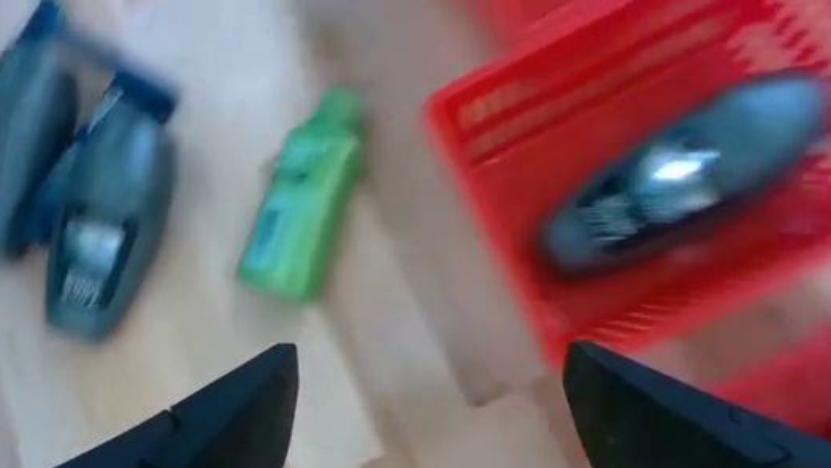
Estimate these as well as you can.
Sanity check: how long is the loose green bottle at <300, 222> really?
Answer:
Approx. 100 mm.
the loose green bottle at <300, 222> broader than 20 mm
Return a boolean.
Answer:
True
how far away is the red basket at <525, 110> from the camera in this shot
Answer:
Approx. 217 mm.
